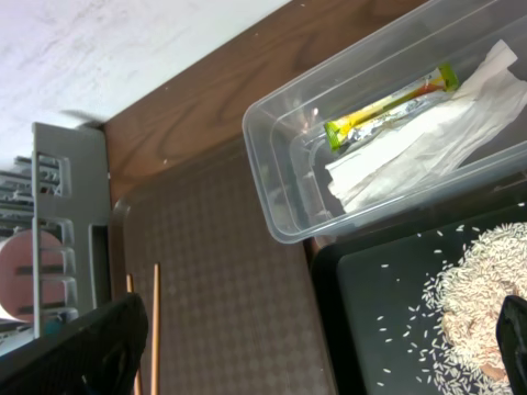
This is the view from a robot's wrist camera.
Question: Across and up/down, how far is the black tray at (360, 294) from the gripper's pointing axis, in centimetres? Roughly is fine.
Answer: right 4cm, then down 17cm

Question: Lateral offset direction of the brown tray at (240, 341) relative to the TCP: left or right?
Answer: left

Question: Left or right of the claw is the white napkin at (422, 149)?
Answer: right

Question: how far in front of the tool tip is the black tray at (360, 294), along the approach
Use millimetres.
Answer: 211mm

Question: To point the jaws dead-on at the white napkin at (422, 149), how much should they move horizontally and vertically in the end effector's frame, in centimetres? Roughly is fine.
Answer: right 10cm, then down 3cm

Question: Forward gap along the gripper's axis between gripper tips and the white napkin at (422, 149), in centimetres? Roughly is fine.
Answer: 26cm

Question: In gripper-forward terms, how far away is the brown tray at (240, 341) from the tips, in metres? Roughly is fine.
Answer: 0.22m

